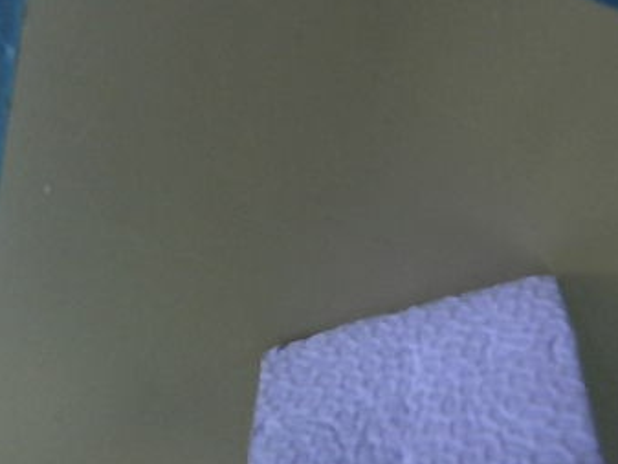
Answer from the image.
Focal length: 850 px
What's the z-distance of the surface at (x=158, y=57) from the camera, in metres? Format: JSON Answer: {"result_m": 0.140}
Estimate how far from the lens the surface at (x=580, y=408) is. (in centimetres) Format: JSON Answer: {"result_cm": 12.4}
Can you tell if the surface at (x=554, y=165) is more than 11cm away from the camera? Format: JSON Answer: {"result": true}
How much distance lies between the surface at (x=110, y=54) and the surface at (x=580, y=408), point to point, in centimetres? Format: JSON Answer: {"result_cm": 9.2}
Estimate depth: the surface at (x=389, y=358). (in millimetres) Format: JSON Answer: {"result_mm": 151}
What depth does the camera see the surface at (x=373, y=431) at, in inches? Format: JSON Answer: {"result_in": 5.5}
